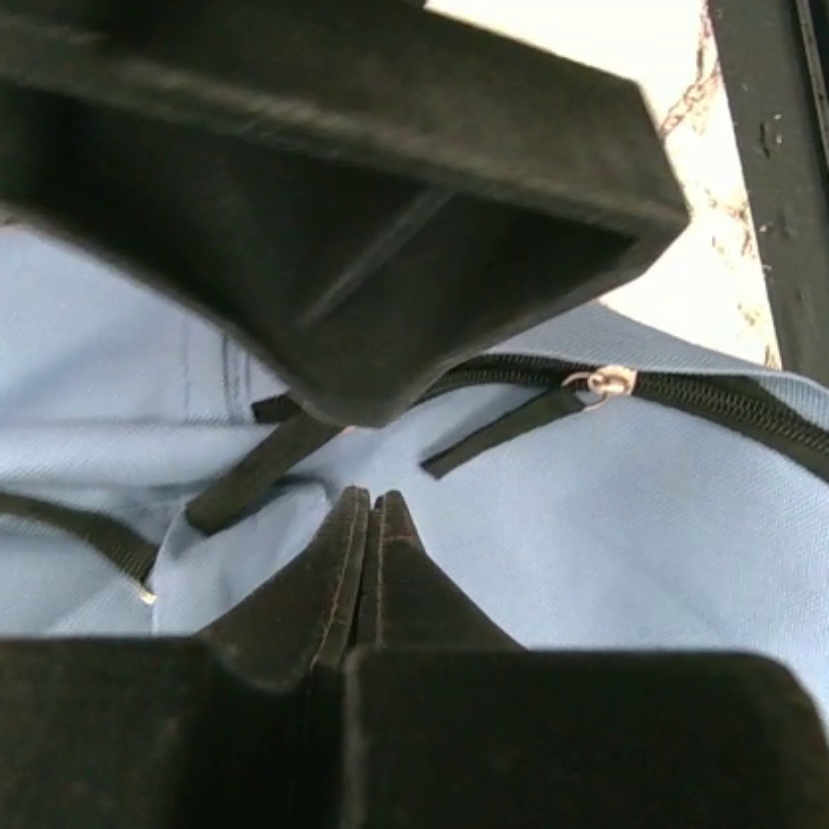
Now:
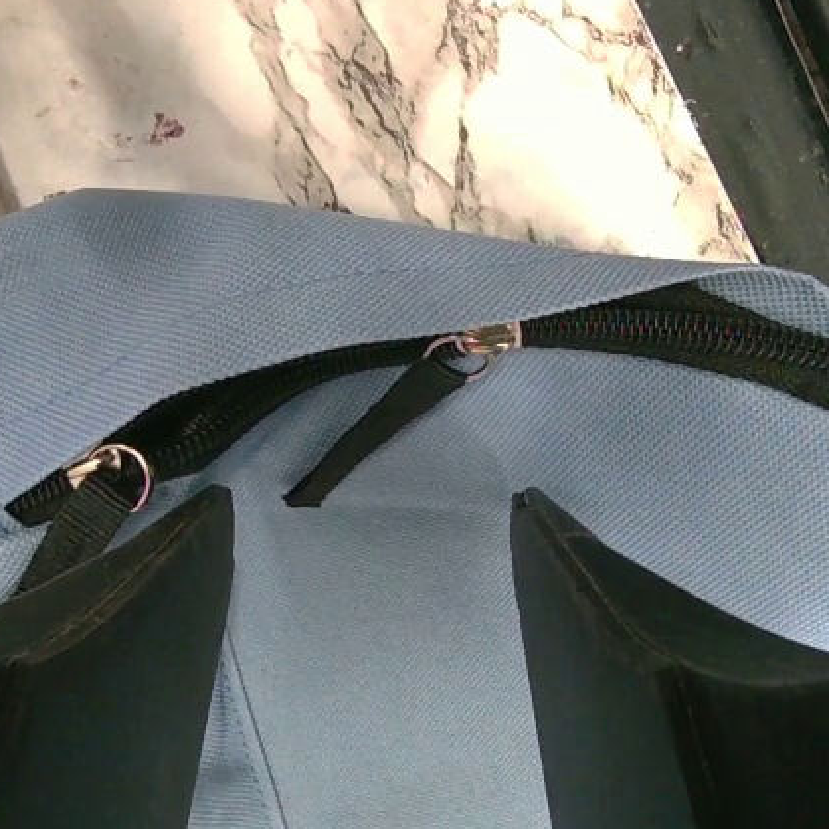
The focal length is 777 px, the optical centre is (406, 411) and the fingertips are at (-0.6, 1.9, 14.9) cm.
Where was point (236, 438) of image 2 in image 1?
[408, 409]
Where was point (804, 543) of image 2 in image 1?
[791, 578]
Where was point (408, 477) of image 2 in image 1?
[513, 472]
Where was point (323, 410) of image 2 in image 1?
[473, 406]
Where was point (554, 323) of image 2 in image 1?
[659, 382]
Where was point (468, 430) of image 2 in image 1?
[569, 447]
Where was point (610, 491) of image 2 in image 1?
[660, 513]
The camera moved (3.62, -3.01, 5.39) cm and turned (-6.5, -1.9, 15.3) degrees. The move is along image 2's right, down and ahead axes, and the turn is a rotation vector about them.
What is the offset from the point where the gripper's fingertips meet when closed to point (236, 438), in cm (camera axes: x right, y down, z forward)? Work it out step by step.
Same point in image 1: (408, 409)
Lens distortion: small
With the camera's turn undone = (408, 409) rotated by (6.5, 1.9, -15.3) degrees = (421, 318)
Parallax in x = 421 - 236 = 185 px
Pixels from centre = 421 - 406 = 15 px
Depth = (focal length × move right - pixels from centre × move ahead) / parallax = (777 × 3.62 - 15 × 5.39) / 185 = (2812.74 - 80.85) / 185 = 2731.89 / 185 = 14.8 cm
Right of the camera = (x - centre x) × depth / focal length = (236 - 406) × 14.8 / 777 = -3.2 cm
Down from the camera = (y - centre y) × depth / focal length = (438 - 411) × 14.8 / 777 = 0.5 cm
From the fingertips = (right, down, depth) - fingertips = (-3.2, 0.5, 14.8) - (-0.6, 1.9, 14.9) = (-2.6, -1.4, -0.1) cm
Between the fingers? maybe
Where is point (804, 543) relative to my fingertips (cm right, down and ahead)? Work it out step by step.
Same point in image 1: (791, 578)
Lens distortion: small
With the camera's turn undone = (791, 578) rotated by (6.5, 1.9, -15.3) degrees = (838, 380)
Parallax in y = 380 - 543 = -163 px
Pixels from centre = 380 - 411 = -31 px
Depth = (focal length × move down - pixels from centre × move ahead) / parallax = (777 × (-3.01) - (-31) × 5.39) / (-163) = (-2338.77 - (-167.09)) / (-163) = -2171.68 / (-163) = 13.3 cm
Right of the camera = (x - centre x) × depth / focal length = (804 - 406) × 13.3 / 777 = 6.8 cm
Down from the camera = (y - centre y) × depth / focal length = (543 - 411) × 13.3 / 777 = 2.3 cm
From the fingertips = (right, down, depth) - fingertips = (6.8, 2.3, 13.3) - (-0.6, 1.9, 14.9) = (7.4, 0.4, -1.6) cm
Between the fingers? no
